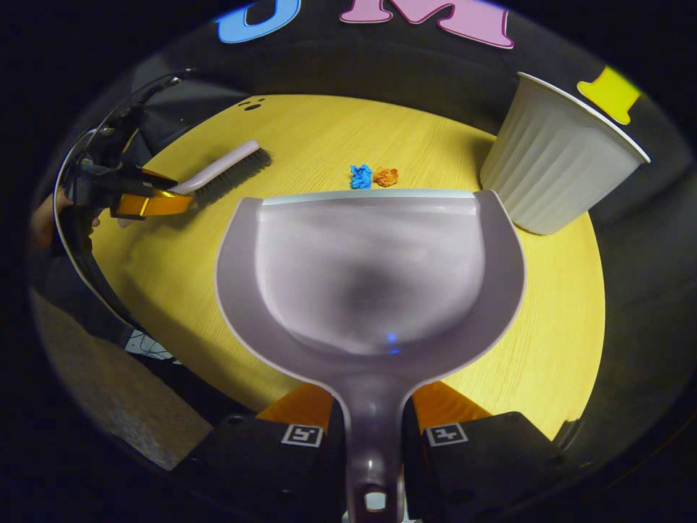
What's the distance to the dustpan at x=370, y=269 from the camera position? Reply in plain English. Close to 0.173 m.
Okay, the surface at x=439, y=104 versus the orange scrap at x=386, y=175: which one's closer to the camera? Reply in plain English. Pretty sure it's the orange scrap at x=386, y=175.
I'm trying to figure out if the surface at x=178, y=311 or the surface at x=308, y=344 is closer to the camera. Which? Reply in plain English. Should be the surface at x=308, y=344.
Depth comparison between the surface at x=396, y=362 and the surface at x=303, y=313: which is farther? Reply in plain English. The surface at x=303, y=313, by depth.
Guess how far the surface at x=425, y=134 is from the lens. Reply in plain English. It's 0.426 m away.
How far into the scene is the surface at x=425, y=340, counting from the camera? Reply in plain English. 0.147 m.
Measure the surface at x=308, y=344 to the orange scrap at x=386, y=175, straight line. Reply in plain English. Around 0.296 m.
